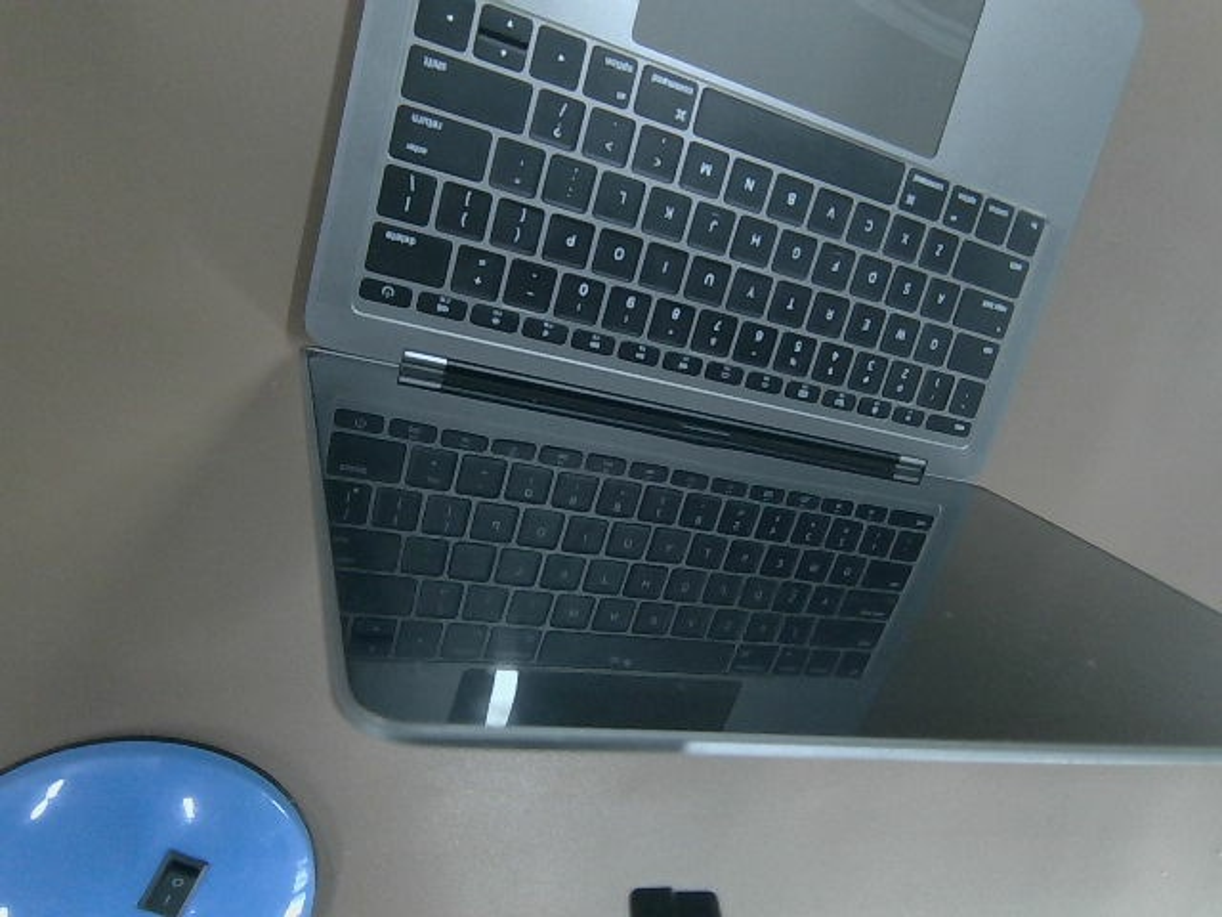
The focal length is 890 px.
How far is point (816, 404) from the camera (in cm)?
37.1
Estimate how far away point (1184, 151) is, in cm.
41.1
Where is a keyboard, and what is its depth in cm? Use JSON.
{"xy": [482, 549], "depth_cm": 18.2}
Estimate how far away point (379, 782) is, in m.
0.362
